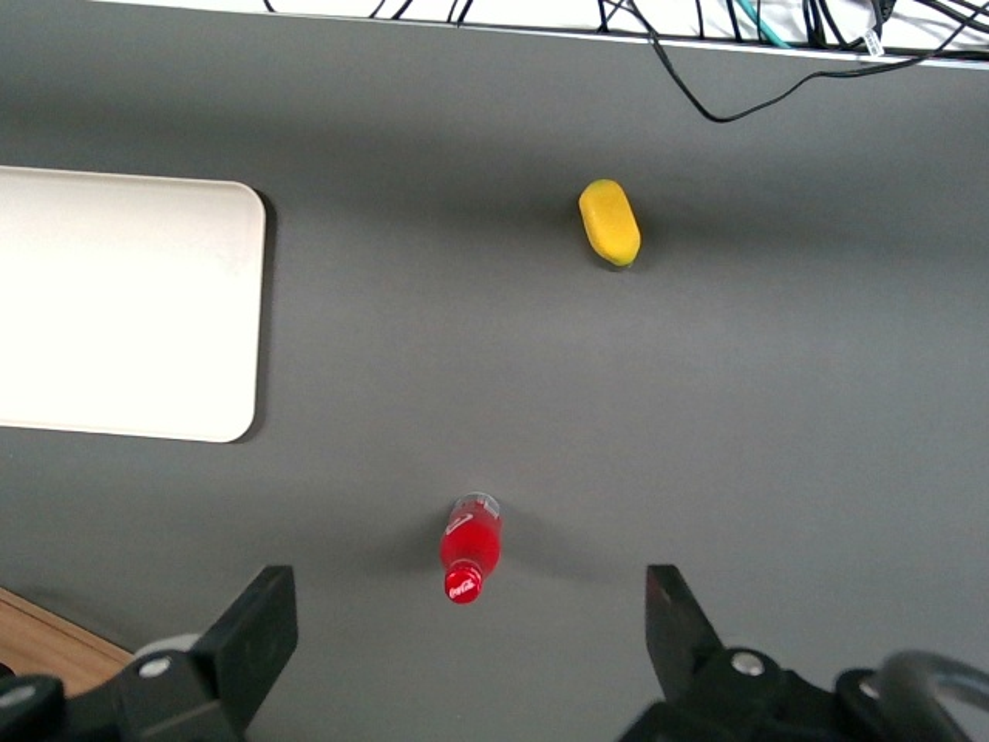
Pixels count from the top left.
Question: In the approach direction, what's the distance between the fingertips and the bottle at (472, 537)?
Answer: About 32.7 centimetres, forward only.

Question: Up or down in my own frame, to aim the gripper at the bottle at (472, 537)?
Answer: Move the gripper down.

